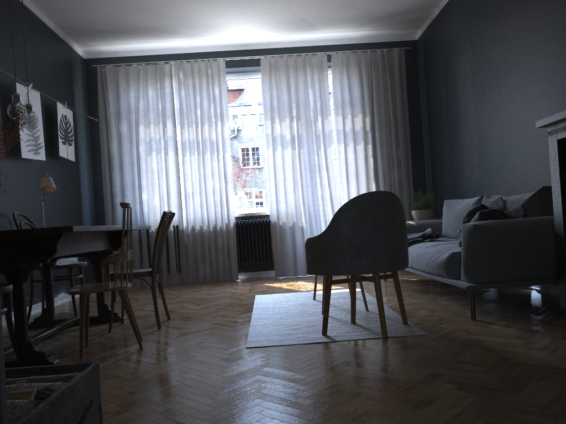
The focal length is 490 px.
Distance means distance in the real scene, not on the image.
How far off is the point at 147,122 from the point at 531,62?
14.0 feet

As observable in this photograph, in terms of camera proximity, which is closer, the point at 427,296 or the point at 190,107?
the point at 427,296

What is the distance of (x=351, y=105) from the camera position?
6142mm

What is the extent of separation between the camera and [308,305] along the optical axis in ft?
12.8

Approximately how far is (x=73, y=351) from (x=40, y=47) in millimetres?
3568

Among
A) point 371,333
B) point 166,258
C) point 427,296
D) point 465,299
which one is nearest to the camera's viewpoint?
point 371,333

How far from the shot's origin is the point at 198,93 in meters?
6.12

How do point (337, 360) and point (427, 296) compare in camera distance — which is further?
point (427, 296)

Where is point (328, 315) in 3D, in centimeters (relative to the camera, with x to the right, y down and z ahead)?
(26, 56, 284)

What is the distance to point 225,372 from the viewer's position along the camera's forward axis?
88.3 inches

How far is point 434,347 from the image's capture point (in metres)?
2.43

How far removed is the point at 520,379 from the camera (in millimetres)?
1900

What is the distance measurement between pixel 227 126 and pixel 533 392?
500 centimetres

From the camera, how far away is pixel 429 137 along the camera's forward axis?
242 inches

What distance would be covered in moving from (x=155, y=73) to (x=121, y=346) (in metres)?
4.18

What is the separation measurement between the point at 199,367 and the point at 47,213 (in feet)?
10.9

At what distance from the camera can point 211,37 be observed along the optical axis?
597 centimetres

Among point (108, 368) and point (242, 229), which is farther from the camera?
point (242, 229)

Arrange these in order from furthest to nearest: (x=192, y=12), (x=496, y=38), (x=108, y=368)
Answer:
(x=192, y=12)
(x=496, y=38)
(x=108, y=368)

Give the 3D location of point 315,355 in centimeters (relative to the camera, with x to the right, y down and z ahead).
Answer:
(16, 67, 243)

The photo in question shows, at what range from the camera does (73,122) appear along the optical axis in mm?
5759

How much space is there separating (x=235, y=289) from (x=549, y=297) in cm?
297

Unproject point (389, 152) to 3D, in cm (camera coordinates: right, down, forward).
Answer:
(133, -84, 614)
